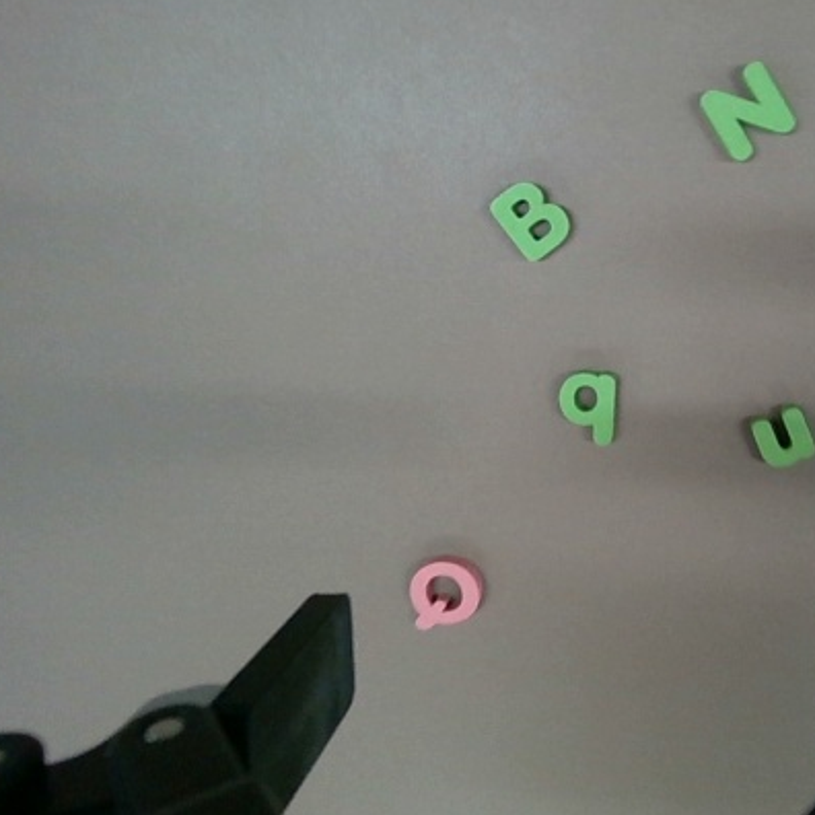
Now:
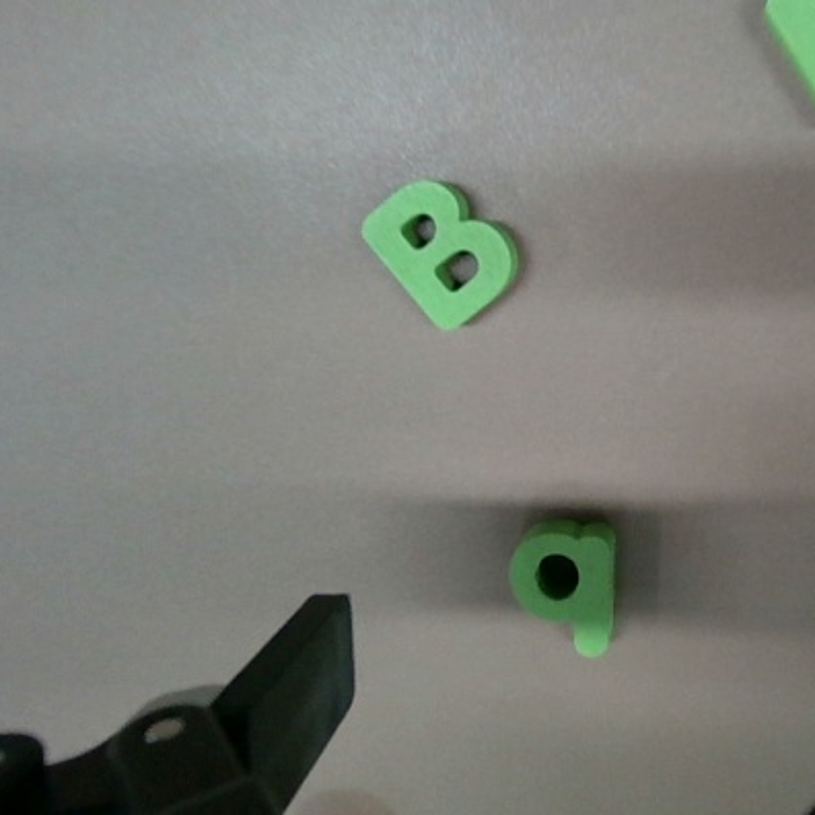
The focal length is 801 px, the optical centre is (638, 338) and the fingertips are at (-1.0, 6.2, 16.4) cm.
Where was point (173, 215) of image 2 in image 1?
[377, 197]
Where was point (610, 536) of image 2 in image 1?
[615, 376]
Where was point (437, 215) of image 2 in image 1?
[530, 200]
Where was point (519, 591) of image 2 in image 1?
[563, 405]
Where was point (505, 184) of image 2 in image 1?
[564, 185]
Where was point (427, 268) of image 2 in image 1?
[523, 228]
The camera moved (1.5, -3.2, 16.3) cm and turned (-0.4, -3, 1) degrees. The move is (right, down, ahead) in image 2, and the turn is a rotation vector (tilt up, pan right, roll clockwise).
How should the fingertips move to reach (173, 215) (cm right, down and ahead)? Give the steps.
Same point in image 1: (377, 197)
Lens distortion: small
Corrected for the turn = (377, 197) rotated by (0.4, 3, -1) degrees = (420, 198)
Disparity in x = 420 - 173 = 247 px
Pixels from centre = 420 - 638 = -218 px
Depth = (focal length × move right - pixels from centre × move ahead) / disparity = (801 × 1.5 - (-218) × 16.3) / 247 = (1201.5 - (-3553.4)) / 247 = 4754.9 / 247 = 19.3 cm
Right of the camera ≈ -11.4 cm
Down from the camera ≈ -3.0 cm
Offset = (right, down, depth) - fingertips = (-11.4, -3.0, 19.3) - (-1.0, 6.2, 16.4) = (-10.4, -9.2, 2.9) cm
Between the fingers? no
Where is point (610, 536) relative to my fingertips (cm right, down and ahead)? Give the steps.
Same point in image 1: (615, 376)
Lens distortion: small
Corrected for the turn = (615, 376) rotated by (0.4, 3, -1) degrees = (658, 370)
Disparity in y = 370 - 536 = -166 px
Pixels from centre = 370 - 338 = 32 px
Depth = (focal length × move down - pixels from centre × move ahead) / disparity = (801 × (-3.2) - 32 × 16.3) / (-166) = (-2563.2 - 521.6) / (-166) = -3084.8 / (-166) = 18.6 cm
Right of the camera = (x - centre x) × depth / focal length = (610 - 638) × 18.6 / 801 = -0.7 cm
Down from the camera = (y - centre y) × depth / focal length = (536 - 338) × 18.6 / 801 = 4.6 cm
Offset = (right, down, depth) - fingertips = (-0.7, 4.6, 18.6) - (-1.0, 6.2, 16.4) = (0.3, -1.6, 2.2) cm
Between the fingers? no
